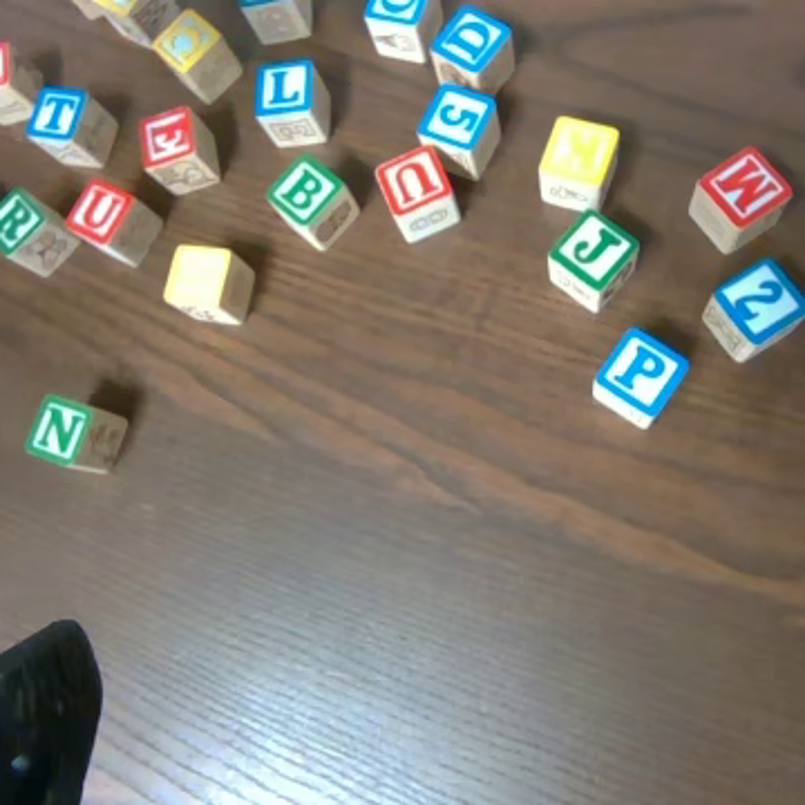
sideways move to the yellow-faced cube @ (211, 278)	11.5 cm left.
claw tip to the yellow block @ (578, 159) distance	28.6 cm.
